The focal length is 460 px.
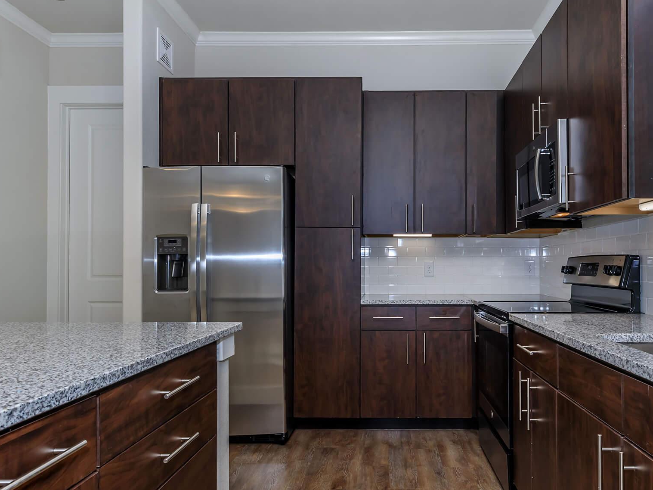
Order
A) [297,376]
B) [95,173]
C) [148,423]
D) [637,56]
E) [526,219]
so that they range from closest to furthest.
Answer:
[148,423] < [637,56] < [526,219] < [297,376] < [95,173]

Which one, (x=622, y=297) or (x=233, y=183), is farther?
(x=233, y=183)

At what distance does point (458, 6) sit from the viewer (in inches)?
129

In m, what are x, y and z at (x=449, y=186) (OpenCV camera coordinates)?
(0.90, -0.42, 3.27)

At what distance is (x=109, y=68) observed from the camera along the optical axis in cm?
407

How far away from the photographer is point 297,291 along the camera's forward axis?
3.23 m

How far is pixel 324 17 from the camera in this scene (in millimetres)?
3574

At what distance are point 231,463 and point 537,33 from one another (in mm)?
3731

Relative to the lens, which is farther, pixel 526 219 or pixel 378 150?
pixel 378 150

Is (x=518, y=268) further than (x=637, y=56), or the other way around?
(x=518, y=268)

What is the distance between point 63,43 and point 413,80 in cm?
277

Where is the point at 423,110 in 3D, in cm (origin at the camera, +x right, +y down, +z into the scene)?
(72, -97, 332)

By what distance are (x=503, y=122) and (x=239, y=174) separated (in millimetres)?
1879

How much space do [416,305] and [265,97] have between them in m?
1.77

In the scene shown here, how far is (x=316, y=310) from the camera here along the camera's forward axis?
3.20 meters

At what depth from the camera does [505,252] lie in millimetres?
3523

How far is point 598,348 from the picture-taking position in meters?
1.14

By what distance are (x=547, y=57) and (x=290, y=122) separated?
1722mm

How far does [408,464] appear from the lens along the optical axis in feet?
8.31

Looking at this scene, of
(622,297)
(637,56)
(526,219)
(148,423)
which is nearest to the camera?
(148,423)

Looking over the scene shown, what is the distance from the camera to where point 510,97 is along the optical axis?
2992 mm

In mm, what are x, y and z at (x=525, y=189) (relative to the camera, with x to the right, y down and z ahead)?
(1167, -326, 2549)

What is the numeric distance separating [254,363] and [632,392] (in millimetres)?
2427
